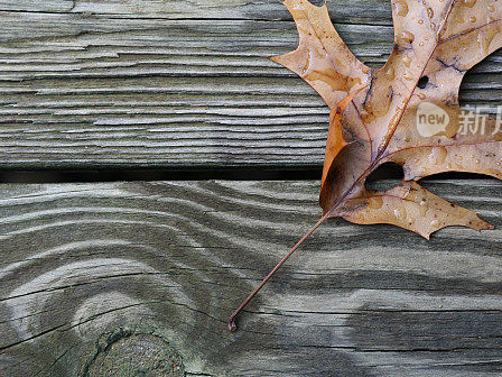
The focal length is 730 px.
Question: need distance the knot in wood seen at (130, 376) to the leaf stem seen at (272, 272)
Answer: Approximately 5.8 centimeters.

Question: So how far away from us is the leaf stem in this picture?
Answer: Approximately 23.5 centimeters.

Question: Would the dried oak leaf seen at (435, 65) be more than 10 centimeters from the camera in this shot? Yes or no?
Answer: Yes.

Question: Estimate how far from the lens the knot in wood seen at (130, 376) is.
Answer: Approximately 24.0 centimeters.

